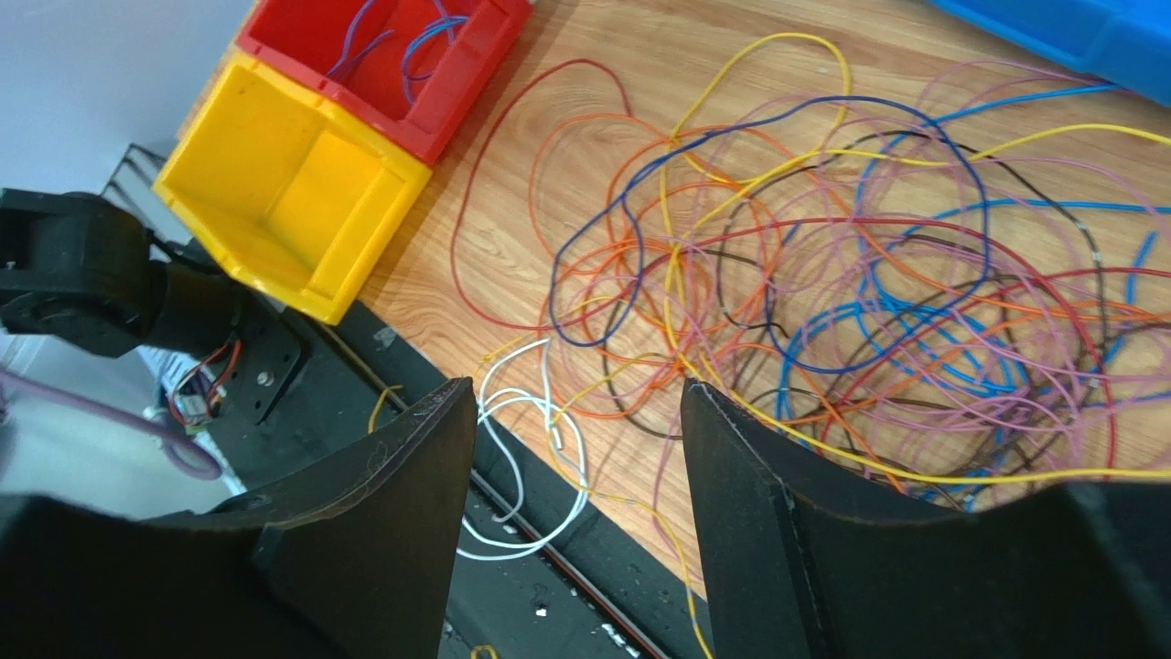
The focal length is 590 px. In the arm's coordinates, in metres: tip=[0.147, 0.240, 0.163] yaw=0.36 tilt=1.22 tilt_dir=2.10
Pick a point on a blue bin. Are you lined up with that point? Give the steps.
Blue bin: at (1103, 37)
Spot straight below the gripper: (720, 447)
Offset right in the picture: about 0.161 m
Offset up in the picture: about 0.134 m
Picture right, in the arm's axes = (cos(yaw), sin(yaw)) = (cos(0.36), sin(0.36)) = (0.936, 0.352)
Picture up, in the arm's axes = (-sin(yaw), cos(yaw)) = (-0.352, 0.936)
Move = offset right * picture right + offset up * picture up = 0.161 * (0.936, 0.352) + 0.134 * (-0.352, 0.936) = (0.104, 0.182) m
Target = tip + move = (0.147, 0.240) + (0.104, 0.182) = (0.251, 0.422) m
Length of the move = sqrt(0.104^2 + 0.182^2) = 0.210 m
Lined up (within 0.02 m)? 0.210 >= 0.02, so no
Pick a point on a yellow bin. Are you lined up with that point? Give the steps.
Yellow bin: at (290, 186)
Spot straight below the gripper: (720, 447)
Offset right in the picture: about -0.331 m
Offset up in the picture: about 0.225 m
Picture right, in the arm's axes = (cos(yaw), sin(yaw)) = (cos(0.36), sin(0.36)) = (0.936, 0.352)
Picture up, in the arm's axes = (-sin(yaw), cos(yaw)) = (-0.352, 0.936)
Move = offset right * picture right + offset up * picture up = -0.331 * (0.936, 0.352) + 0.225 * (-0.352, 0.936) = (-0.389, 0.094) m
Target = tip + move = (0.147, 0.240) + (-0.389, 0.094) = (-0.242, 0.334) m
Length of the move = sqrt((-0.389)^2 + 0.094^2) = 0.400 m
Lined up (within 0.02 m)? 0.400 >= 0.02, so no
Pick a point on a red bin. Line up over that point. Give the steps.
Red bin: at (295, 33)
Spot straight below the gripper: (720, 447)
Offset right in the picture: about -0.274 m
Offset up in the picture: about 0.308 m
Picture right, in the arm's axes = (cos(yaw), sin(yaw)) = (cos(0.36), sin(0.36)) = (0.936, 0.352)
Picture up, in the arm's axes = (-sin(yaw), cos(yaw)) = (-0.352, 0.936)
Move = offset right * picture right + offset up * picture up = -0.274 * (0.936, 0.352) + 0.308 * (-0.352, 0.936) = (-0.365, 0.192) m
Target = tip + move = (0.147, 0.240) + (-0.365, 0.192) = (-0.218, 0.432) m
Length of the move = sqrt((-0.365)^2 + 0.192^2) = 0.412 m
Lined up to begin with (within 0.02 m)? 0.412 >= 0.02, so no
